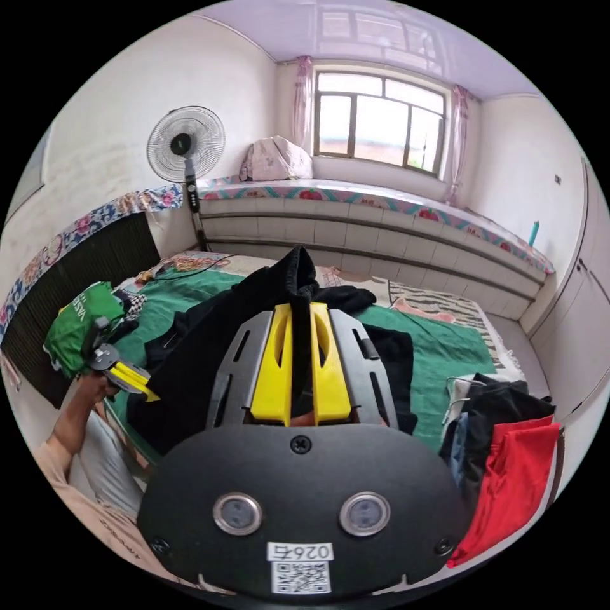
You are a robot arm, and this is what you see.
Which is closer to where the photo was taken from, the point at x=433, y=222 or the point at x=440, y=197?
Looks like the point at x=433, y=222.
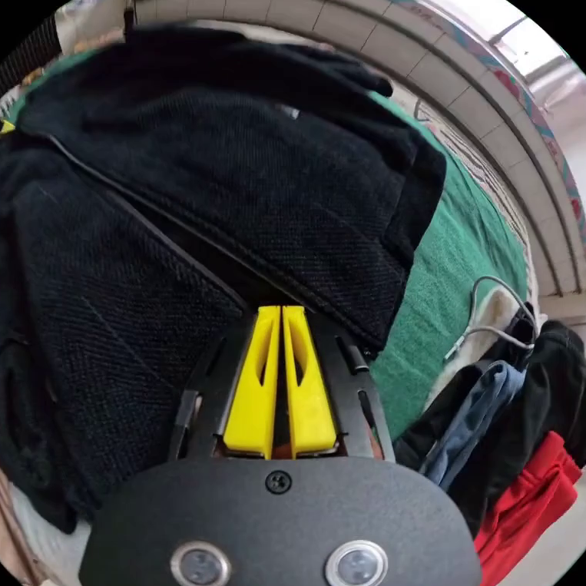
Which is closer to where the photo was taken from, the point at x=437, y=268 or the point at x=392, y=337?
Looks like the point at x=392, y=337.
